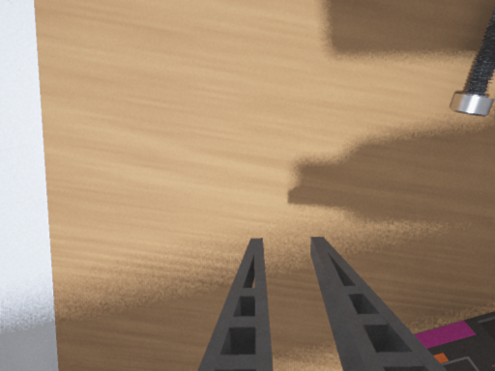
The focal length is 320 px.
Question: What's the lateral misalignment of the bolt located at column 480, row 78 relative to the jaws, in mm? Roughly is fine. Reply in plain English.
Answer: The arm's lateral step to align the jaws with the bolt located at column 480, row 78 is 69 mm right.

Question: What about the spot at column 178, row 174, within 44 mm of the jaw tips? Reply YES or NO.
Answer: NO.

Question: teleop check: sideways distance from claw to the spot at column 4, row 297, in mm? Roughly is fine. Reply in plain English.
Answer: For the fingers to line up with the spot at column 4, row 297, the hand should shift 133 mm left.

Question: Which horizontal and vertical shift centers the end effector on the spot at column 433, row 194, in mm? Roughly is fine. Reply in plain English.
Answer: Depth aside, aligning with the spot at column 433, row 194 needs a move of 67 mm right and 3 mm up.

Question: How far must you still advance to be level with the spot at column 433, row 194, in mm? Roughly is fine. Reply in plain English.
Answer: Along where the gripper points, the separation between its tips and the spot at column 433, row 194 is 38 mm.

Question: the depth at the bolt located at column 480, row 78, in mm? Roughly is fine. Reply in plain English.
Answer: Seen from the camera, the bolt located at column 480, row 78 lies at a depth of 112 mm.

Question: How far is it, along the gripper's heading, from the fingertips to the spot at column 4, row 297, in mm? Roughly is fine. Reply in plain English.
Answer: The approach depth from the fingertips to the spot at column 4, row 297 is about 37 mm.

